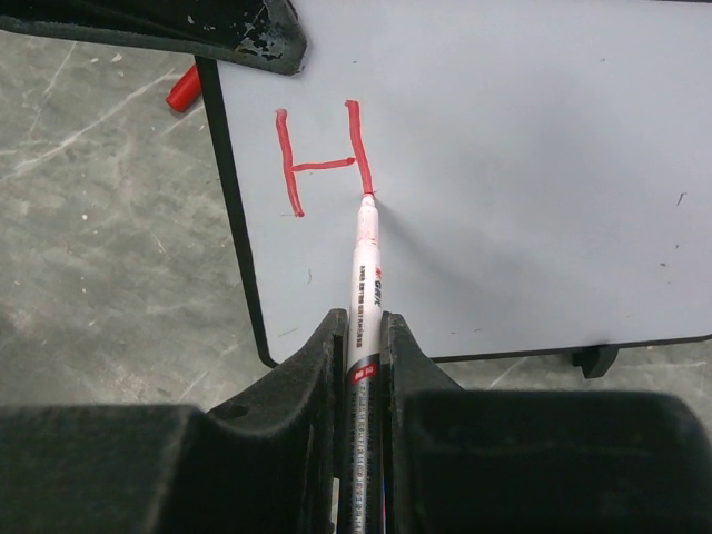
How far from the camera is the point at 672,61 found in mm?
153

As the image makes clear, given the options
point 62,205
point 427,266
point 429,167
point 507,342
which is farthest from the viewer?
point 62,205

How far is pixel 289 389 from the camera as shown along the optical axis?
0.298 ft

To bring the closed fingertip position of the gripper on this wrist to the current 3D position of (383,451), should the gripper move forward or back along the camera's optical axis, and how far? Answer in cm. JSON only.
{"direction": "back", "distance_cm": 3.5}

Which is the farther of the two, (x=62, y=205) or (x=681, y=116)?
(x=62, y=205)

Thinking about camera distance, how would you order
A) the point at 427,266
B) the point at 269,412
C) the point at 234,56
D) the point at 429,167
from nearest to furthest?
the point at 269,412
the point at 234,56
the point at 429,167
the point at 427,266

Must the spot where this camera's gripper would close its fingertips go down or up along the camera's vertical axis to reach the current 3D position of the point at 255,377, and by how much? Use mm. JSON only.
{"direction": "down", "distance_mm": 51}

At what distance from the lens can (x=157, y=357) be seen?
0.991 ft

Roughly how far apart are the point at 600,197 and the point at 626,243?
4.0cm

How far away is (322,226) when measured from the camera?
0.203 meters

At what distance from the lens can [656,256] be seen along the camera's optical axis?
0.765 feet

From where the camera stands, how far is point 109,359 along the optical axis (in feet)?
0.984

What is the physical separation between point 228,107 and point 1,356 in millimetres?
240

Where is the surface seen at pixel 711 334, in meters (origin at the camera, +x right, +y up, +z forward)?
(0.233, -0.044, 0.299)

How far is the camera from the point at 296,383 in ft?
0.310

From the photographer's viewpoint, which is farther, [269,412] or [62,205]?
[62,205]

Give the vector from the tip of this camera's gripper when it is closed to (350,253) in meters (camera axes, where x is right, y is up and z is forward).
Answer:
(-0.006, 0.024, 0.069)

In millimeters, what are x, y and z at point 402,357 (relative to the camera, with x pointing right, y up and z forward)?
(10, -20, 107)

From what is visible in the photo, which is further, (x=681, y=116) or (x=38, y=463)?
(x=681, y=116)

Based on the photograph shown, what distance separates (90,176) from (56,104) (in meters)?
0.050

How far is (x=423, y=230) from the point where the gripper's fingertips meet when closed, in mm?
73

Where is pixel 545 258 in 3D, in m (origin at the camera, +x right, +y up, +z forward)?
(0.092, 0.004, 0.228)

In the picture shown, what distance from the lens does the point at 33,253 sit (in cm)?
30.1

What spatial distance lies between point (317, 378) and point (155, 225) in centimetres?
24.5

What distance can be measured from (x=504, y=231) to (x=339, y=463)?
0.135m

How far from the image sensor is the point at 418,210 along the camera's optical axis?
199 mm

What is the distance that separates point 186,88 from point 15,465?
0.310 m
